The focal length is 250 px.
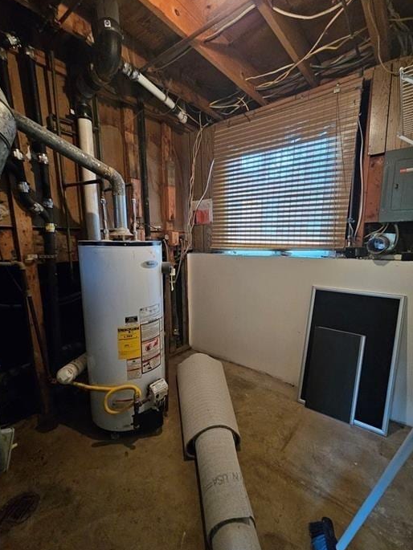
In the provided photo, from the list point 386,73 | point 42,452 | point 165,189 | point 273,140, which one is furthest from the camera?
point 165,189

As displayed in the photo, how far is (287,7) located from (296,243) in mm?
1446

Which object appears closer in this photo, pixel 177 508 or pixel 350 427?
pixel 177 508

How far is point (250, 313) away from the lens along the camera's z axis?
2293 mm

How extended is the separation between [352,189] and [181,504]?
86.0 inches

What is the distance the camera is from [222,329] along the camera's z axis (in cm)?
252

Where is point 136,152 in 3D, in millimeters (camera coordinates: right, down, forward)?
(-637, -1100, 2284)

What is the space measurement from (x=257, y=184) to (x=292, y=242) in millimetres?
635

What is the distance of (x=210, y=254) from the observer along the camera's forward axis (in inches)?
101

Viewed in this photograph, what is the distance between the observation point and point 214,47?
67.0 inches

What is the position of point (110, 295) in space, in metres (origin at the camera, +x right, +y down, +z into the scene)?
(-0.54, 0.12, 1.37)

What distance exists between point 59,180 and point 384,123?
7.48 ft

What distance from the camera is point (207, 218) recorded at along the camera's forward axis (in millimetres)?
2647

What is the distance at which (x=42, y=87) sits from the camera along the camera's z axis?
1.72m

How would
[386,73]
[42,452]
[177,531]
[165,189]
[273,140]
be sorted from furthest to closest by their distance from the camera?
1. [165,189]
2. [273,140]
3. [386,73]
4. [42,452]
5. [177,531]

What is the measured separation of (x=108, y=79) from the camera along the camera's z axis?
1618 millimetres

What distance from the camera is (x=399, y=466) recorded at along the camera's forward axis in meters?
0.71

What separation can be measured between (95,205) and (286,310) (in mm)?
1717

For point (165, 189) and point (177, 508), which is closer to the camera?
point (177, 508)

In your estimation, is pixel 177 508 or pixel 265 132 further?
pixel 265 132

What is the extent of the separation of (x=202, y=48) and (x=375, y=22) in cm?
97

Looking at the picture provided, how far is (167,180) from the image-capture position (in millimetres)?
2530

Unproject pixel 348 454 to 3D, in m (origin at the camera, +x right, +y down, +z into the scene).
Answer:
(0.82, 1.04, 1.38)
